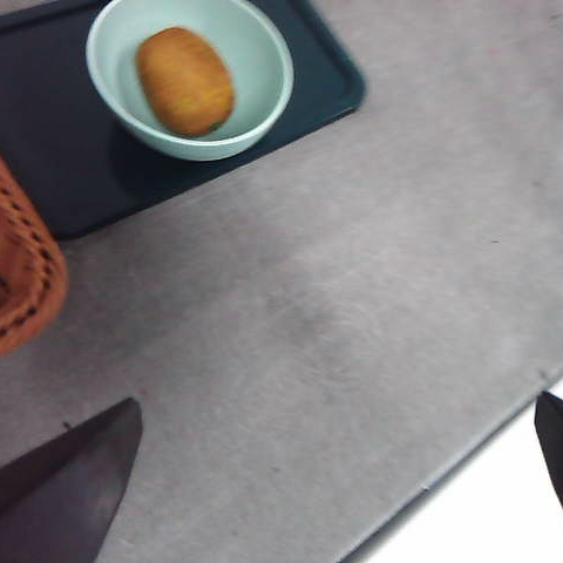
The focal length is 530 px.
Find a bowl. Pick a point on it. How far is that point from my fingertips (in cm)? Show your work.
Where the fingertips would meet: pixel (344, 410), depth ≈ 12.3 cm
Bowl: pixel (263, 60), depth ≈ 36.8 cm
Forward = object depth - fingertip depth = 36.8 - 12.3 = 24.5 cm
Right of the fingertips ≈ -5.4 cm
Down from the fingertips ≈ -18.3 cm
Total distance = √(forward² + right² + down²) = √(24.5² + (-5.4)² + (-18.3)²) = 31.1 cm
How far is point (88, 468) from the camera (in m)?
0.100
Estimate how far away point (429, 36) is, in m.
0.471
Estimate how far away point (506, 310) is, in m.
0.405
